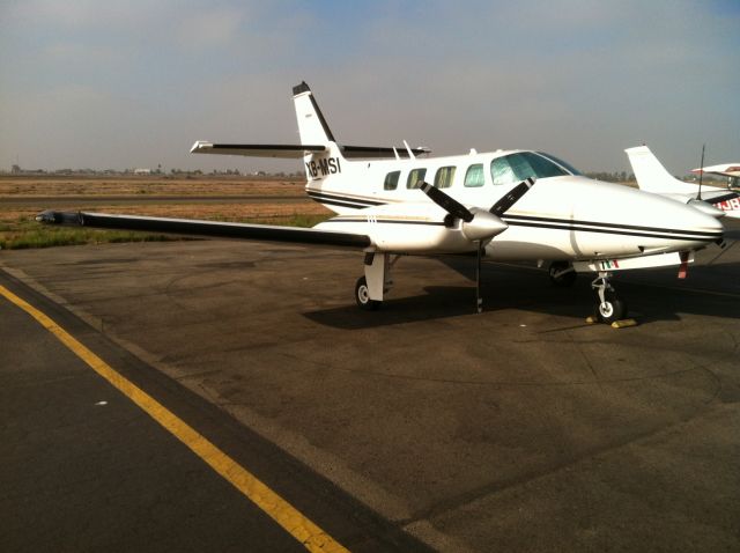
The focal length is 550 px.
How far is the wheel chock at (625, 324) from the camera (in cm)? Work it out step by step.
Edges: (610, 325), (636, 321)
Real span ≈ 40.0 cm
Span in pixels = √((636 - 610)² + (325 - 321)²) = 26 px
Distance = focal length × real span / span in pixels = 550 × 40.0 / 26 = 846.2 cm
